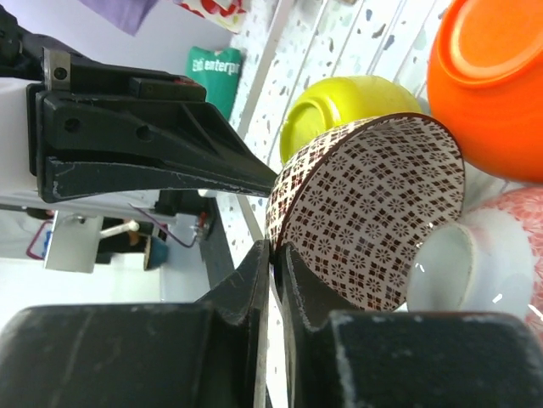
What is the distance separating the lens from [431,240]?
0.494 feet

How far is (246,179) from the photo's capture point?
19.5 cm

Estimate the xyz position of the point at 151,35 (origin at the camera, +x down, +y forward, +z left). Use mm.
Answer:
(-430, 818, 314)

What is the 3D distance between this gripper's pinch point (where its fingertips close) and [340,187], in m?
0.05

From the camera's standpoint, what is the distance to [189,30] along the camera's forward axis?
0.83 meters

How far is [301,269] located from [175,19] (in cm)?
89.5

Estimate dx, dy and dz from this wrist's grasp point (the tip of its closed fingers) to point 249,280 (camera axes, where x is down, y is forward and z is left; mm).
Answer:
(3, -52, 7)

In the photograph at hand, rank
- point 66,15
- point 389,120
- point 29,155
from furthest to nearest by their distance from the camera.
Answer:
1. point 66,15
2. point 29,155
3. point 389,120

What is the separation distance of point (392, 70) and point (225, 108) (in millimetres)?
496

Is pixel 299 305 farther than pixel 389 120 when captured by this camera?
No

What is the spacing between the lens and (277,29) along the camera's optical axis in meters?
0.57

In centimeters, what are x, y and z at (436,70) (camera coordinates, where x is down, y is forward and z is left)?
(-6.9, 16.3, -7.8)

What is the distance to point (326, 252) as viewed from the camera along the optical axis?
0.18m

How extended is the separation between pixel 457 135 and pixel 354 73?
223 mm

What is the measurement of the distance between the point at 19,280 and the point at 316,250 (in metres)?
2.75

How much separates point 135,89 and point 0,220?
310.3 centimetres

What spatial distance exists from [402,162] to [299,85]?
1.083 ft

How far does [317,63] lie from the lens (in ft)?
1.41

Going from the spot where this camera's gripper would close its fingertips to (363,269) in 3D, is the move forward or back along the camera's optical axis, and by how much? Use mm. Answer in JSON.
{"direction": "forward", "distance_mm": 38}

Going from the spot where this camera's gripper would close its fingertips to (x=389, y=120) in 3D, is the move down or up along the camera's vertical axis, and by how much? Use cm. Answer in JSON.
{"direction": "up", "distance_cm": 5.7}

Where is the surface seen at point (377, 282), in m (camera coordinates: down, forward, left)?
(0.041, 0.187, -0.056)

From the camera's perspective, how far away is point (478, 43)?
0.13m

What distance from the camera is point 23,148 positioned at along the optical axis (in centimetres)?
16.7

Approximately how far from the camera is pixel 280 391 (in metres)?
0.40

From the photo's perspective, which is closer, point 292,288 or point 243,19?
point 292,288

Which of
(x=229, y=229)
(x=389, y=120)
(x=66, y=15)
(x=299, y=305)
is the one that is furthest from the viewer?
(x=66, y=15)
